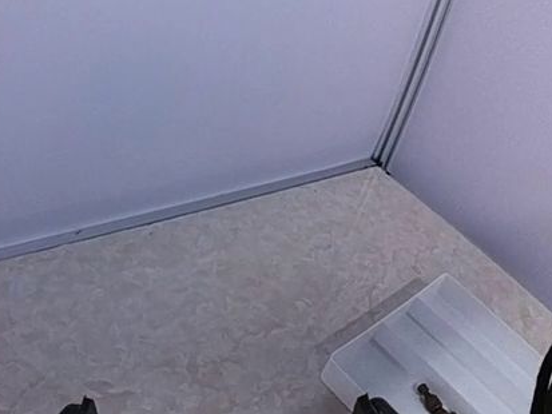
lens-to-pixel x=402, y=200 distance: 33.6 in
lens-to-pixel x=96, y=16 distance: 17.2 in
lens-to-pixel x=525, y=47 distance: 28.3 in
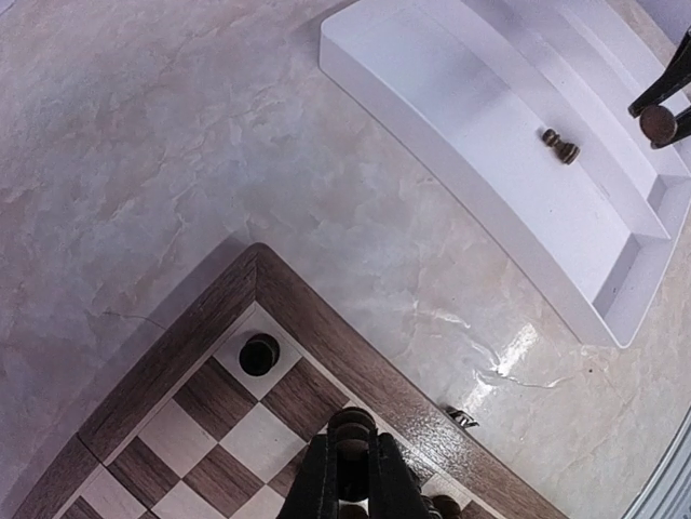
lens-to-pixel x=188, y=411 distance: 6.3 in
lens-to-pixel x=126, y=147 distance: 7.9 in
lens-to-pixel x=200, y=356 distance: 6.5 in
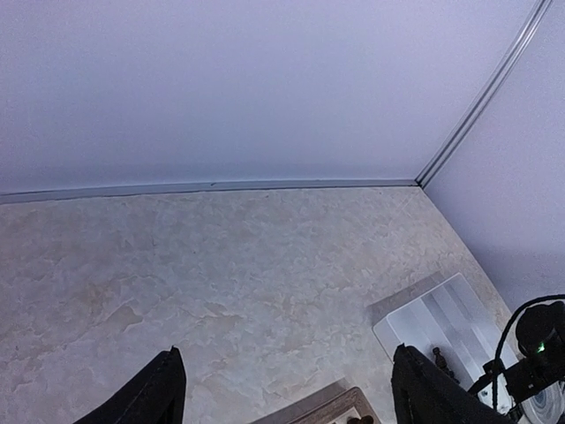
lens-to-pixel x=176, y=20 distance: 12.2 in
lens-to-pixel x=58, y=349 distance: 9.8 in
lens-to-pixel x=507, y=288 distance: 26.8 in
